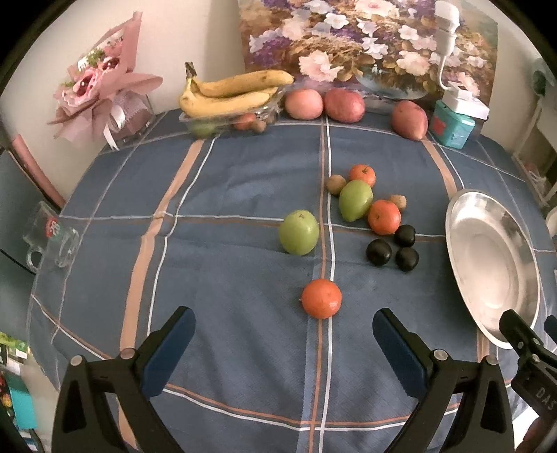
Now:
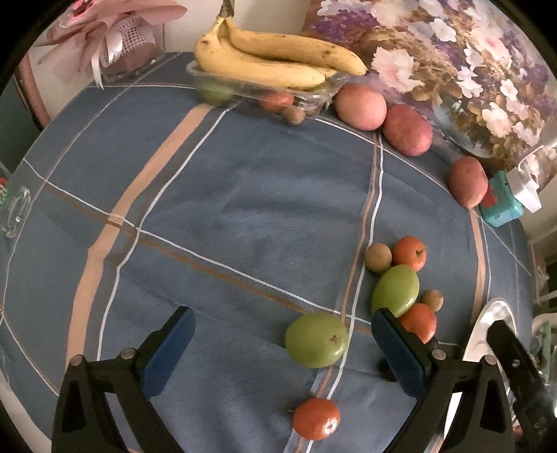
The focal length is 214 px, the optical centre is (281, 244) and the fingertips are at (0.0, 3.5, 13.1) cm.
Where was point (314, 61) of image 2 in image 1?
[258, 87]
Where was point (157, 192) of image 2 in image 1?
[183, 194]
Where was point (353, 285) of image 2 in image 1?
[324, 205]
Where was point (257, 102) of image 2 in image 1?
[233, 127]
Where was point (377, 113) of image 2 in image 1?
[314, 103]
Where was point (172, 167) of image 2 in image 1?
[189, 180]
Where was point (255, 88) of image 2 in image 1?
[228, 117]
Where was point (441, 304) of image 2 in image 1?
[405, 202]
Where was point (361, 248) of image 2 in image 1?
[324, 183]
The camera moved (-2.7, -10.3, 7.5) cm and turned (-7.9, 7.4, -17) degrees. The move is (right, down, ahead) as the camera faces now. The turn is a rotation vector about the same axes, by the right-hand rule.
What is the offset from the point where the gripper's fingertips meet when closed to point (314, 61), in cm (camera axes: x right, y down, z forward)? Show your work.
Same point in image 1: (258, 87)
Lens distortion: too large to triangulate
Depth ~ 17.8 cm
Right of the camera ~ 3.8 cm
Down from the camera ~ -21.2 cm
From the fingertips = (right, down, depth) - fingertips = (3.8, -21.2, 17.8) - (0.0, 3.5, 13.1) = (3.8, -24.7, 4.7) cm
If I closed now, would that point be between the fingertips? no
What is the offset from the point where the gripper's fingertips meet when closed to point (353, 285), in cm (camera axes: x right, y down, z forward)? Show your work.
Same point in image 1: (324, 205)
Lens distortion: small
Corrected for the turn = (324, 205) rotated by (7.9, -7.4, 17) degrees = (311, 186)
Parallax in y = 186 - 285 = -99 px
Pixels from centre = 186 - 244 = -58 px
Depth = (focal length * move down - pixels from centre * move ahead) / parallax = (214 * (-10.3) - (-58) * 7.5) / (-99) = (-2204.2 - (-435)) / (-99) = -1769.2 / (-99) = 17.9 cm
Right of the camera ~ 6.3 cm
Down from the camera ~ 3.6 cm
From the fingertips = (right, down, depth) - fingertips = (6.3, 3.6, 17.9) - (0.0, 3.5, 13.1) = (6.3, 0.1, 4.8) cm
If I closed now, would that point be between the fingertips? no
